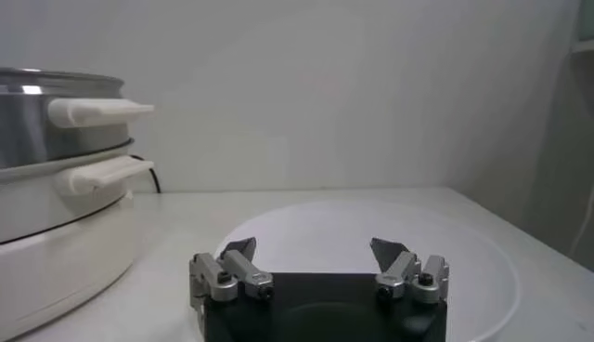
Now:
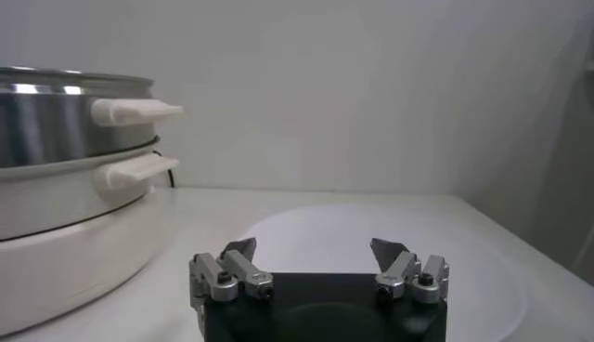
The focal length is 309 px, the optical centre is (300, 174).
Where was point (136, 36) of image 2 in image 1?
[112, 39]
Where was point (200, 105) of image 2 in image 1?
[183, 107]
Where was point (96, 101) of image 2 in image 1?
[53, 101]
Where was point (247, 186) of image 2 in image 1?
[235, 188]
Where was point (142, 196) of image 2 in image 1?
[116, 202]
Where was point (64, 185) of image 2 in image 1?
[21, 192]
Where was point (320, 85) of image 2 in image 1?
[304, 81]
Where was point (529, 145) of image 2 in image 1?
[519, 132]
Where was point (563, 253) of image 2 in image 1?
[560, 239]
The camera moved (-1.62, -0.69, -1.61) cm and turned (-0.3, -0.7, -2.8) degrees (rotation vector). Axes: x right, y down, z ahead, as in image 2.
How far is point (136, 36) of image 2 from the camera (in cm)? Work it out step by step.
In image 1: (112, 39)
Lens distortion: small
Without the rotation = (112, 39) rotated by (0.3, 0.7, 2.8) degrees = (123, 29)
Disparity in x = 123 - 136 = -13 px
Pixels from centre = 123 - 300 = -177 px
Depth = (focal length · move right - pixels from centre · move ahead) / disparity = (309 · (-1.62) - (-177) · (-1.61)) / (-13) = (-500.58 - 284.97) / (-13) = -785.55 / (-13) = 60.4 cm
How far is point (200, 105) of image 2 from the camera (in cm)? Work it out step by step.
In image 1: (183, 107)
Lens distortion: small
Without the rotation = (183, 107) rotated by (0.3, 0.7, 2.8) degrees = (191, 100)
Disparity in x = 191 - 200 = -9 px, too small to triangulate
Estimated depth ≈ 64.7 cm
